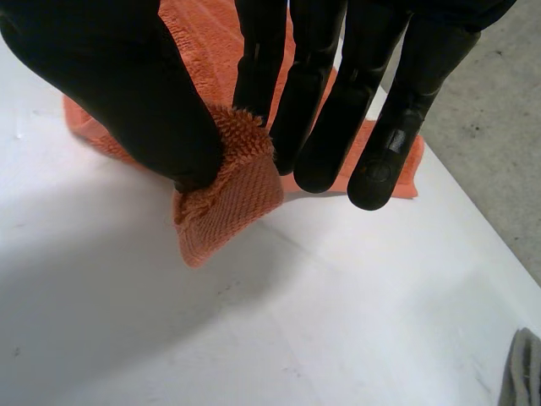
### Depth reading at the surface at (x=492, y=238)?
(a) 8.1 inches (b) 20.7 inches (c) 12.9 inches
b

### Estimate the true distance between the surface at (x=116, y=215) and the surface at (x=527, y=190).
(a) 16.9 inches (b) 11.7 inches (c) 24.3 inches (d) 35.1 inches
c

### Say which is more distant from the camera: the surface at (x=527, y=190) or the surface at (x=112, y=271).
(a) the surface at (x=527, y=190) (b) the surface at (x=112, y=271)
a

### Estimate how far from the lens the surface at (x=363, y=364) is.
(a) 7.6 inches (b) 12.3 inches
a

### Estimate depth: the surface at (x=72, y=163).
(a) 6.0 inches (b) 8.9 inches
a

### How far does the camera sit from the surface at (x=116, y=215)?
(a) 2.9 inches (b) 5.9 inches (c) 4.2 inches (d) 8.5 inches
b

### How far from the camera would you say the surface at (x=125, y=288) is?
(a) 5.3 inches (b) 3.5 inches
a

